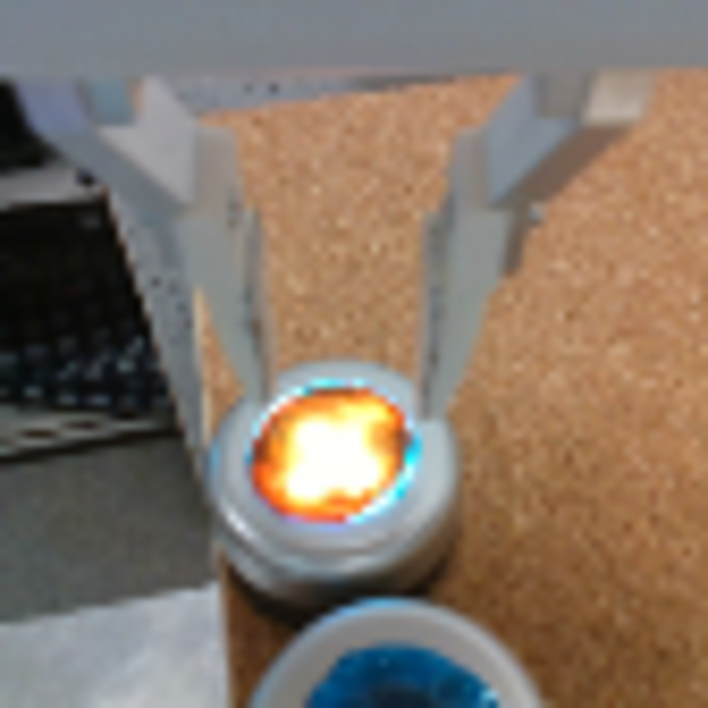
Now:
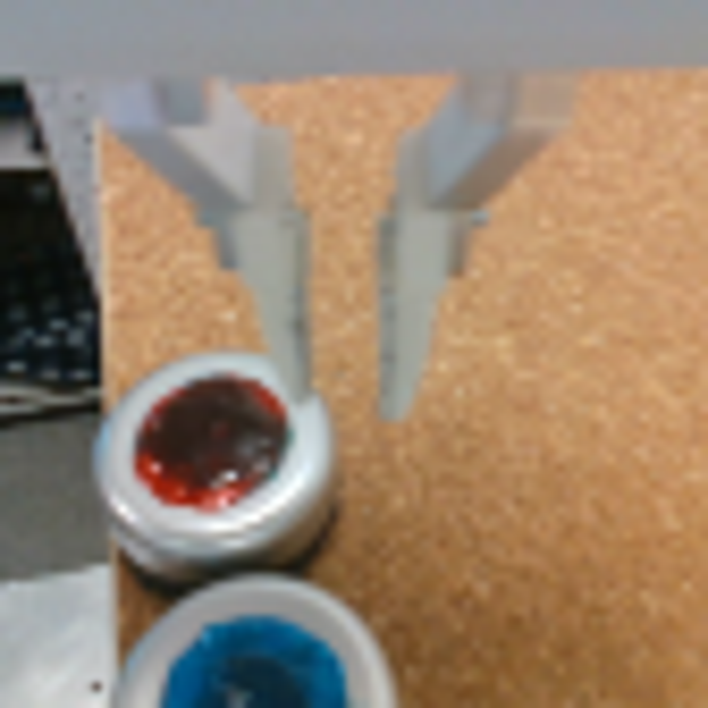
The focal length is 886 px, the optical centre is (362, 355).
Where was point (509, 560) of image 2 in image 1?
[648, 585]
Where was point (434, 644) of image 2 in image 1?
[572, 677]
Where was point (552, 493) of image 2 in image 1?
[688, 512]
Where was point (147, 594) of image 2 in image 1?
[260, 620]
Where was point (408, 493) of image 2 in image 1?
[531, 512]
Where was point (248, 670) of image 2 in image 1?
[391, 702]
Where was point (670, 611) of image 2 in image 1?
out of view
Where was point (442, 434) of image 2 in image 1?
[562, 449]
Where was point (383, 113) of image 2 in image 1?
[475, 119]
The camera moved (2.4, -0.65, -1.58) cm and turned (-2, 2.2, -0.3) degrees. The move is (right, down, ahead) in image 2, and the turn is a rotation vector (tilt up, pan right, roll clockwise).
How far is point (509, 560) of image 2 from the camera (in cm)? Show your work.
In image 1: (648, 585)
Lens distortion: small
Corrected for the turn = (648, 585) rotated by (2, -2.2, 0.3) degrees = (608, 551)
Parallax in x = 608 - 509 = 99 px
Pixels from centre = 608 - 362 = 246 px
Depth = (focal length * move right - pixels from centre * move ahead) / parallax = (886 * 2.4 - 246 * (-1.58)) / 99 = (2126.4 - (-388.68)) / 99 = 2515.08 / 99 = 25.4 cm
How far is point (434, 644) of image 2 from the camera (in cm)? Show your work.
In image 1: (572, 677)
Lens distortion: small
Corrected for the turn = (572, 677) rotated by (2, -2.2, 0.3) degrees = (533, 641)
Parallax in x = 533 - 434 = 99 px
Pixels from centre = 533 - 362 = 171 px
Depth = (focal length * move right - pixels from centre * move ahead) / parallax = (886 * 2.4 - 171 * (-1.58)) / 99 = (2126.4 - (-270.18)) / 99 = 2396.58 / 99 = 24.2 cm
